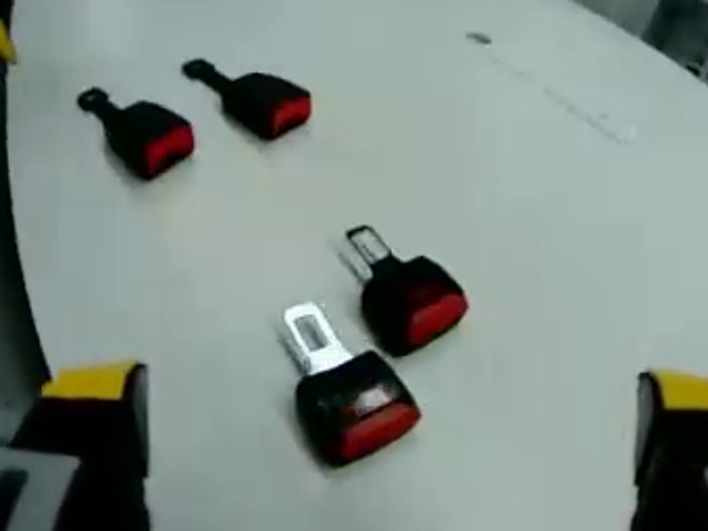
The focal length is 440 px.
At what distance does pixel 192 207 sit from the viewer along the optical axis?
286 mm

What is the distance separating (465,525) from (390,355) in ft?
0.343

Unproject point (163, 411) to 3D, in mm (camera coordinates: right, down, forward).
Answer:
(-96, 78, 202)

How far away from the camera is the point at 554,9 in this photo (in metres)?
0.780

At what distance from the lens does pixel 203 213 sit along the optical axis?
285mm

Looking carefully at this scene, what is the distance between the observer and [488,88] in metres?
0.460

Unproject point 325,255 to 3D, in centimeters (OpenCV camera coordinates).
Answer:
(-1.8, -0.6, 28.1)

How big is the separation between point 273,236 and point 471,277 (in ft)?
0.435

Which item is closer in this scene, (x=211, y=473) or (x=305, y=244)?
(x=211, y=473)

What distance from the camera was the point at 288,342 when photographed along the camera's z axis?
239mm

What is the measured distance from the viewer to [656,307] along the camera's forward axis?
291mm

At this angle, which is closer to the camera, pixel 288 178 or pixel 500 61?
pixel 288 178

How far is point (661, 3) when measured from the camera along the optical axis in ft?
4.333

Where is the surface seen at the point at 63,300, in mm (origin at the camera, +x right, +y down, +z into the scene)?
(-173, 29, 224)

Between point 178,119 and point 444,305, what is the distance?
0.742 ft

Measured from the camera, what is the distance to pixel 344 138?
0.358 m

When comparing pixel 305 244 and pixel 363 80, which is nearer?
pixel 305 244

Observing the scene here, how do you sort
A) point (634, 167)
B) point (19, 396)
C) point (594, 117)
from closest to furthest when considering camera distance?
point (19, 396) < point (634, 167) < point (594, 117)

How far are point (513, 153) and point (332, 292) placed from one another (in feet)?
0.769

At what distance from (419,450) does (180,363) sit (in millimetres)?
131

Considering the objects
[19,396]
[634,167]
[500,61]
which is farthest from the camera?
[500,61]

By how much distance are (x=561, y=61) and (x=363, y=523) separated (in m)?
0.657

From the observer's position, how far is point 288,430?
0.688 feet
